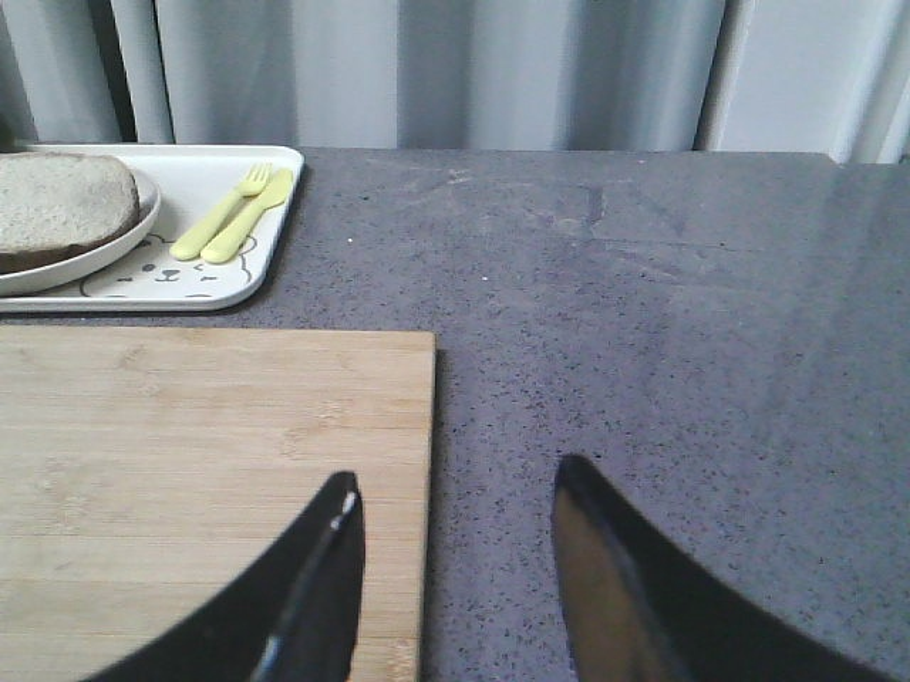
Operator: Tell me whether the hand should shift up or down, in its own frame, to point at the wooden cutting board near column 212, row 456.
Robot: Shift down.
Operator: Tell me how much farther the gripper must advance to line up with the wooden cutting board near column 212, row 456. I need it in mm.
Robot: Around 200 mm forward.
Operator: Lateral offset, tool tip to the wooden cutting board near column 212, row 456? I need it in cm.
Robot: Around 12.1 cm to the left.
